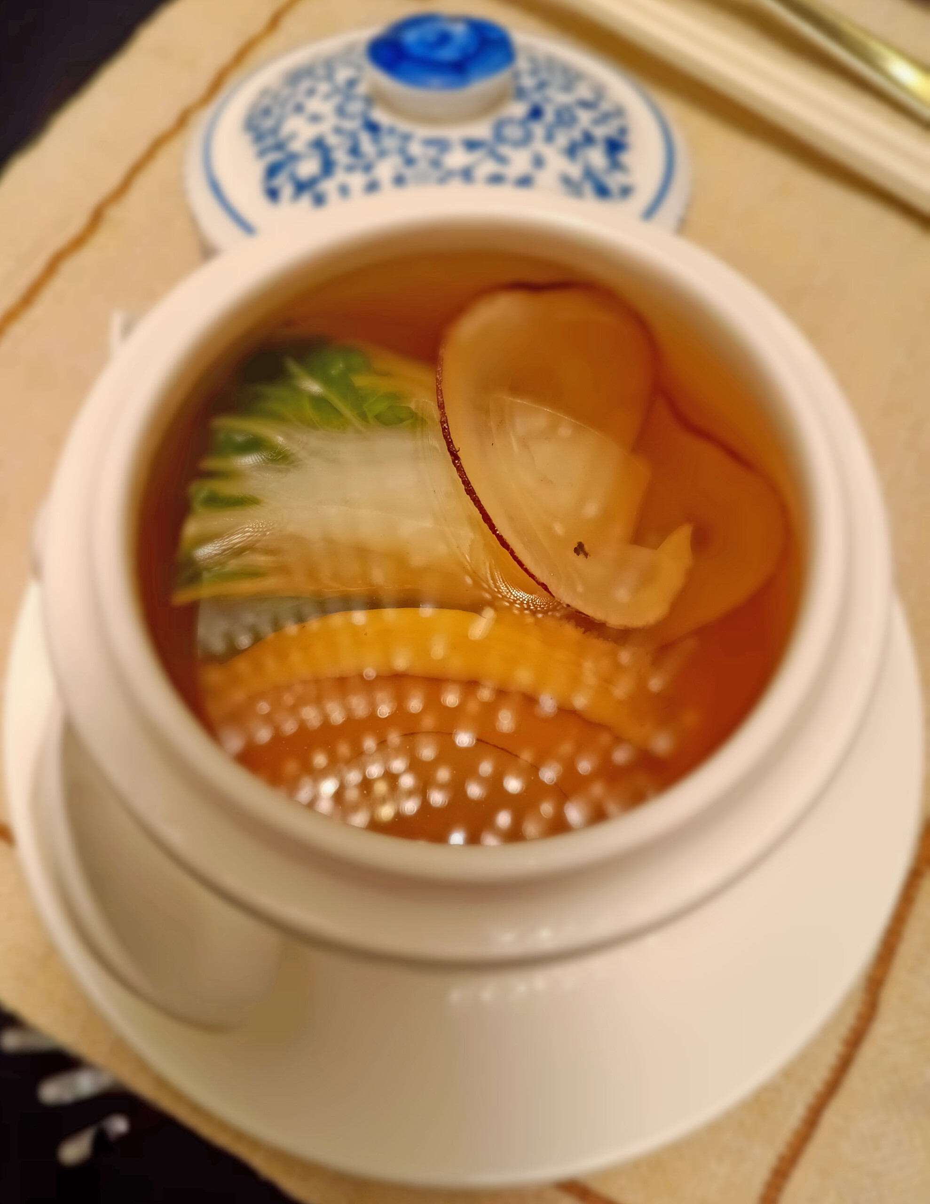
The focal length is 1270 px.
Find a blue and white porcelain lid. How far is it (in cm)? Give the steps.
Position in the image: (431, 125)
Endpoints: (193, 140), (665, 118)
Size in pixels = √((665 − 193)² + (140 − 118)²) = 473 px
True size ≈ 8.5 cm
Distance = focal length × true size / size in pixels = 1270 × 8.5 / 473 = 22.8 cm
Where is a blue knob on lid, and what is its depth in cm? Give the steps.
Position in the image: (442, 67)
Endpoints: (368, 67), (513, 65)
Size in pixels = √((513 − 368)² + (67 − 65)²) = 145 px
True size ≈ 2.6 cm
Distance = focal length × true size / size in pixels = 1270 × 2.6 / 145 = 22.8 cm
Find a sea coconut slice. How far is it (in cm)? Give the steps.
Position in the image: (560, 443)
Endpoints: (507, 289), (622, 626)
Size in pixels = √((622 − 507)² + (626 − 289)²) = 356 px
True size ≈ 5.1 cm
Distance = focal length × true size / size in pixels = 1270 × 5.1 / 356 = 18.2 cm
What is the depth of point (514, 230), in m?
0.149
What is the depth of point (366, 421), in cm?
18.5
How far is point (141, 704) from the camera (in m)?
0.119
